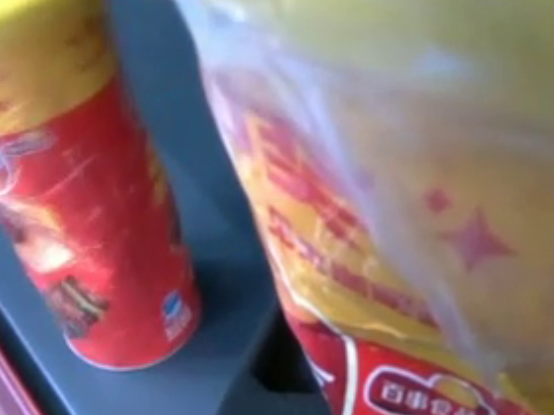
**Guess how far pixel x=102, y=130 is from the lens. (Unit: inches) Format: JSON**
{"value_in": 7.9}

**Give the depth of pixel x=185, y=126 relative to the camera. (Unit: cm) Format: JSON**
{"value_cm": 44.2}

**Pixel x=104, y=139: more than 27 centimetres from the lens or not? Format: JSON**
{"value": false}

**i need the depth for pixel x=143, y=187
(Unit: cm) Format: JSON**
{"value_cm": 23.0}

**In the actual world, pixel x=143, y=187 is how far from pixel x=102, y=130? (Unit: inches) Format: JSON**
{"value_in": 1.3}

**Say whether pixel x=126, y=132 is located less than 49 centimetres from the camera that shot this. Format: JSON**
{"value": true}

